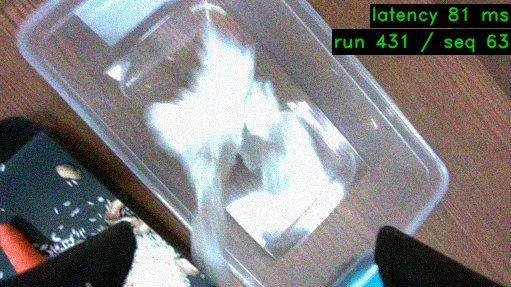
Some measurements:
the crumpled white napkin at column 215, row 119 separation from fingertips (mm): 212
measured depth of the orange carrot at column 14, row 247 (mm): 260
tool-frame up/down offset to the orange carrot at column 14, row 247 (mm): down by 136
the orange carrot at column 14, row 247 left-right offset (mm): left by 244
